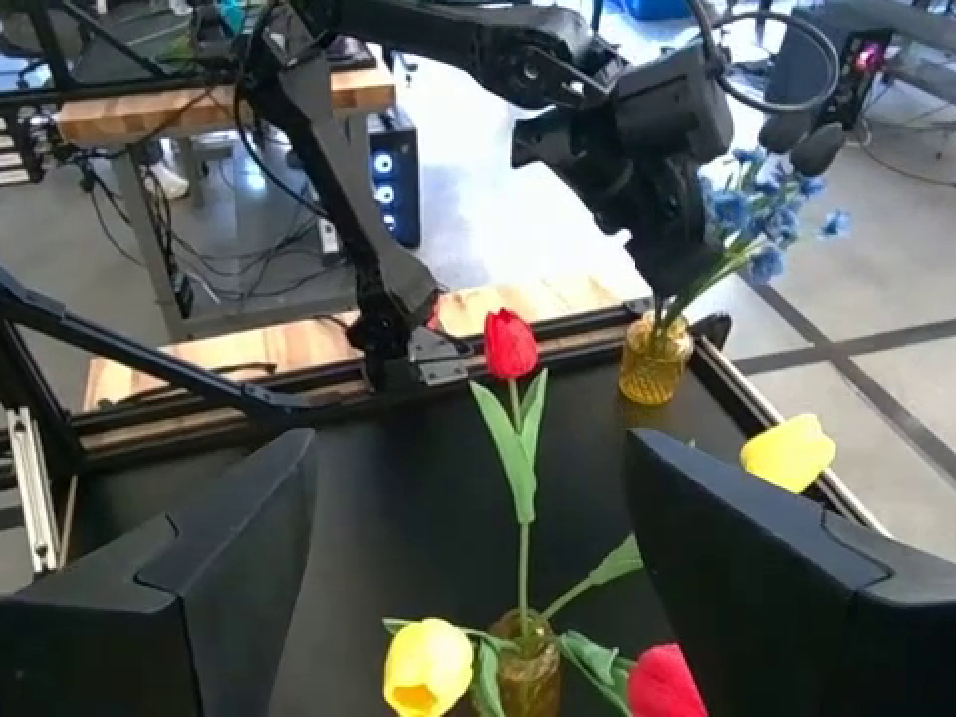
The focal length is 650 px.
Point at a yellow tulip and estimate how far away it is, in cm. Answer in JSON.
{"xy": [431, 650], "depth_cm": 24.4}
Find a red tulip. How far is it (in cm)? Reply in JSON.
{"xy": [510, 337], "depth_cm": 41.6}
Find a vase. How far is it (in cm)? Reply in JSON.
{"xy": [656, 349], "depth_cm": 71.4}
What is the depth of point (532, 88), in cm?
45.7
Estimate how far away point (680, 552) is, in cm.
9.0
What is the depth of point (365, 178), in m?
0.634
